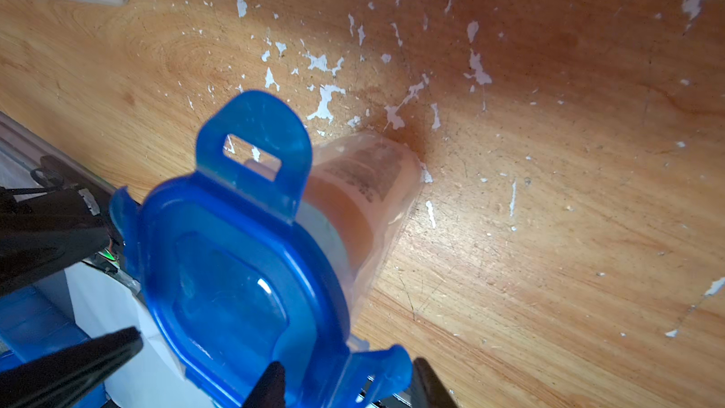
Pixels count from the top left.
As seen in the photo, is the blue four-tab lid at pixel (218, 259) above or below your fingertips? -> Above
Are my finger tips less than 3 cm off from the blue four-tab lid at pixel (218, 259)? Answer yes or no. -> No
